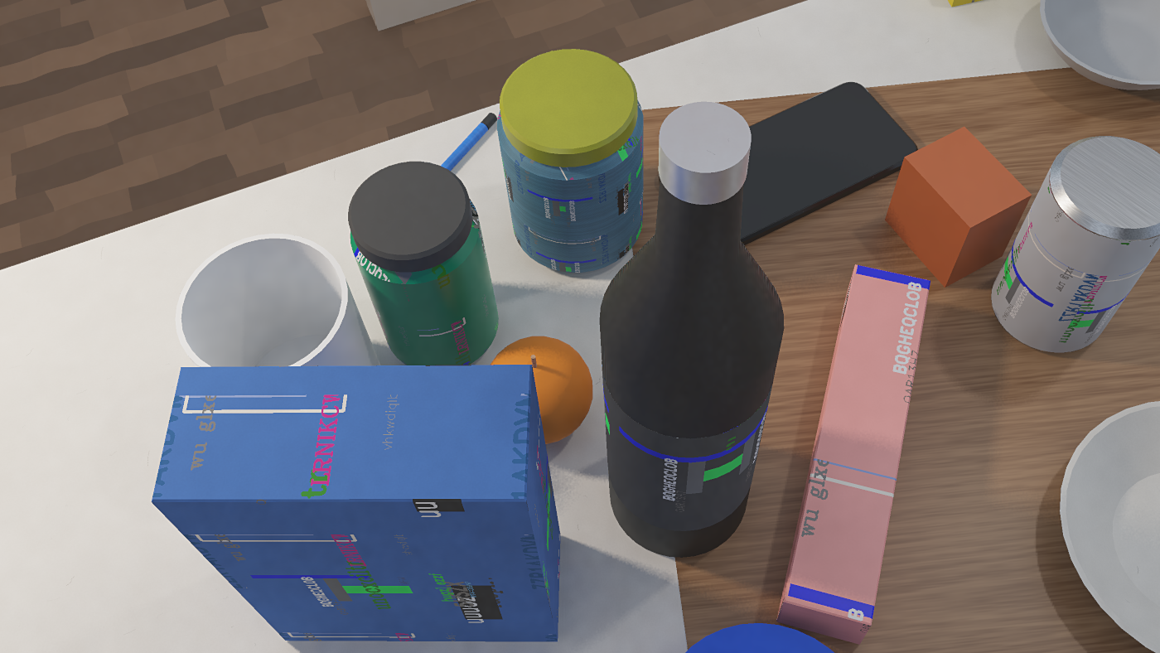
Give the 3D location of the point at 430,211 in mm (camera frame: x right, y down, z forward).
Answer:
(-77, -59, 588)

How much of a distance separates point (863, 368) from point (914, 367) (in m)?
0.027

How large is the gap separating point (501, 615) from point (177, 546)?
0.654ft

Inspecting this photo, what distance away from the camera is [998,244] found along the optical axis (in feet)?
2.240

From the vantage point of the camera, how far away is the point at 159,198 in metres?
1.922

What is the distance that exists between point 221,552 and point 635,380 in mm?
189

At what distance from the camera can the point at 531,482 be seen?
0.452 m

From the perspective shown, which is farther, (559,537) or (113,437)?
(113,437)

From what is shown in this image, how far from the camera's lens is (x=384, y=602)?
541mm

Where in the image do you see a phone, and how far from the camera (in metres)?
[818, 157], 0.738 metres

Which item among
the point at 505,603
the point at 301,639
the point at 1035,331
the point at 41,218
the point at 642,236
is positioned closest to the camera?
the point at 505,603

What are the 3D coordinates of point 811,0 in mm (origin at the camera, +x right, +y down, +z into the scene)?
(165, -233, 821)

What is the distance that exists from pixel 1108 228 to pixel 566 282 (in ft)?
1.000

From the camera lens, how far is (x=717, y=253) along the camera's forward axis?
0.409m

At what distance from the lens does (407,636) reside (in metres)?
0.591

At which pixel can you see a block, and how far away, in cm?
[955, 205], 64.8 cm

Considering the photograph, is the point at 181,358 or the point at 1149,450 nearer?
the point at 1149,450

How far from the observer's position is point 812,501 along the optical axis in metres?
0.590

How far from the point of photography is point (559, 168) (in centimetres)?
62.4
